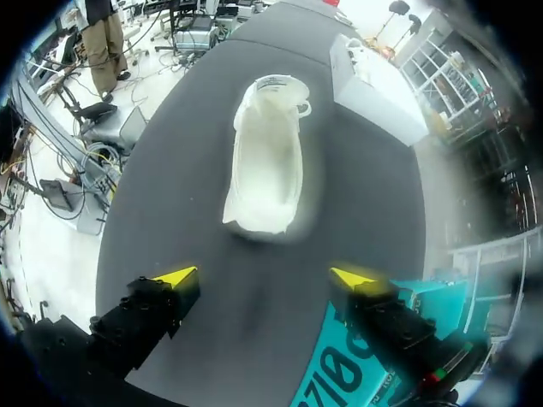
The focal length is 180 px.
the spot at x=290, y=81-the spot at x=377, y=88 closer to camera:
The spot at x=290, y=81.
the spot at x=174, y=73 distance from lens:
1199 mm.
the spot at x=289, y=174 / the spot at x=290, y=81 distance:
107 mm.
